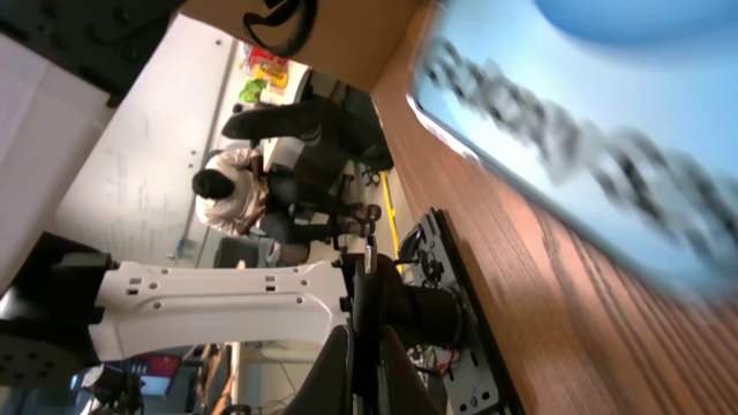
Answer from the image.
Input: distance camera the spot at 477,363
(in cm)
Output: About 37 centimeters
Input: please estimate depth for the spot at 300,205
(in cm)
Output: About 227 centimeters
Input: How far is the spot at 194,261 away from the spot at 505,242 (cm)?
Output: About 338 centimeters
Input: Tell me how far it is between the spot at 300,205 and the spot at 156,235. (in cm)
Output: About 158 centimeters
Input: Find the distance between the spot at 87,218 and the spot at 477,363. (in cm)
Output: About 336 centimeters
